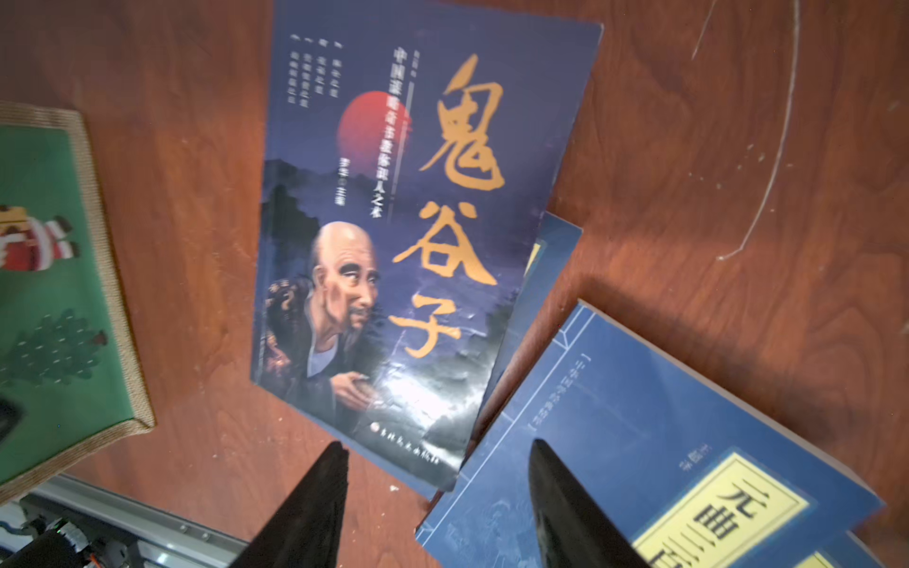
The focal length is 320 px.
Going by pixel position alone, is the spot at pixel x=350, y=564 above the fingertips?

no

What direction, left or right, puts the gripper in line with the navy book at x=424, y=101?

left

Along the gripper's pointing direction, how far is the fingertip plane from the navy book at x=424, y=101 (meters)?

0.090

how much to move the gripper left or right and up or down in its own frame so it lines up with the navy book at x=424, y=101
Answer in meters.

left: 0.010; up: 0.091

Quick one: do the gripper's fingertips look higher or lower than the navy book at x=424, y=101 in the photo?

lower

